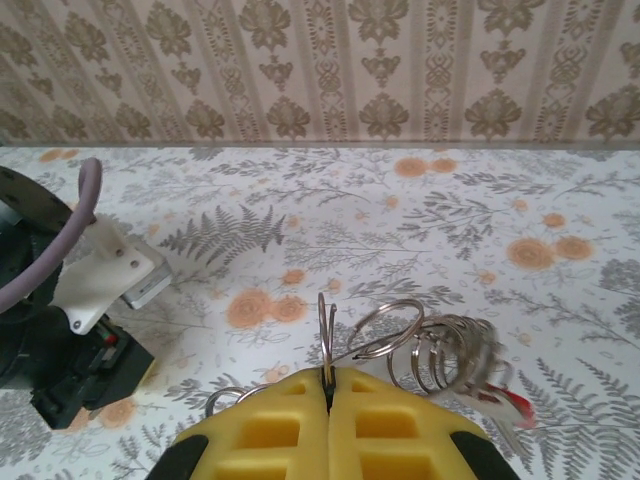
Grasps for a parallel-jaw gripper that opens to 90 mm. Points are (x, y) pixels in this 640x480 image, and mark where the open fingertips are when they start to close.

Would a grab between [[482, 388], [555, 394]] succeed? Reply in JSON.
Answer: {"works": false, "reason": "slips"}

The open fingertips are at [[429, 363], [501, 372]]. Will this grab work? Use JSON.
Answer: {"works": false, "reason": "misses"}

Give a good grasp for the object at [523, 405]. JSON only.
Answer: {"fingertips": [[480, 401], [561, 414]]}

